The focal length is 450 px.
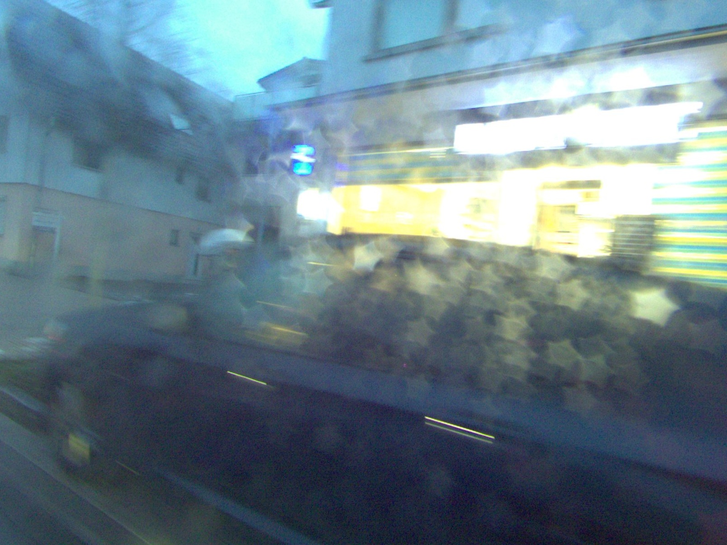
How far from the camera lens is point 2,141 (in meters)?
16.1

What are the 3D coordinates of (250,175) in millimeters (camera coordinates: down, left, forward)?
(-4354, 5280, 21233)

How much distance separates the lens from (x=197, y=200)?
65.9 feet

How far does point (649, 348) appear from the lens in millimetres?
1401

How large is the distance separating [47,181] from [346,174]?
12697 mm

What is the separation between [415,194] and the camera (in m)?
8.90

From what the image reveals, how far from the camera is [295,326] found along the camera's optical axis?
2802mm

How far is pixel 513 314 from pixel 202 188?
22950mm

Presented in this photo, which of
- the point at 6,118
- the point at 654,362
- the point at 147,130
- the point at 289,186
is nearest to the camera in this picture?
the point at 654,362

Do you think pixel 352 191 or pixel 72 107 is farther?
pixel 352 191

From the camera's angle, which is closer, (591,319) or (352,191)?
(591,319)

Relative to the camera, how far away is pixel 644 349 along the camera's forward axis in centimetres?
139

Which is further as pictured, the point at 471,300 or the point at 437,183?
the point at 437,183

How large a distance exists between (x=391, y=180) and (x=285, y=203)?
13.5 meters

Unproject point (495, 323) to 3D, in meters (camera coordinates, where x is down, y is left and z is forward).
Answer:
(0.18, -0.49, 1.66)

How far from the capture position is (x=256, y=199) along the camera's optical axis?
20.9 metres

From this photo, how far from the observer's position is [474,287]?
1726 millimetres

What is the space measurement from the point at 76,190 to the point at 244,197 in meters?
7.02

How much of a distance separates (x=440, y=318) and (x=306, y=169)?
5992 mm

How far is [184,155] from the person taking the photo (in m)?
5.00

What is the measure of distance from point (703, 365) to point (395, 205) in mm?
7391

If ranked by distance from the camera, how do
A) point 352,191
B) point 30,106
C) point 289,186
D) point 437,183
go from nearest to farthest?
point 30,106
point 437,183
point 352,191
point 289,186

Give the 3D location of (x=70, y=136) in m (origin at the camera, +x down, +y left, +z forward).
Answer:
(-4.44, 9.95, 15.53)
